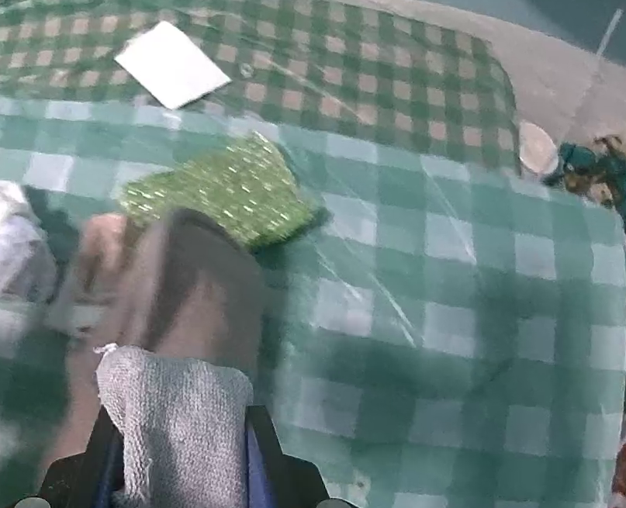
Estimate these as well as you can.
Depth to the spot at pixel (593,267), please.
31.2cm
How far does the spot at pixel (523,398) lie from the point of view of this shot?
27.8cm
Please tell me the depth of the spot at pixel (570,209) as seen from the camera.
32.8cm
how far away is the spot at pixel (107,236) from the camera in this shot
23.1cm
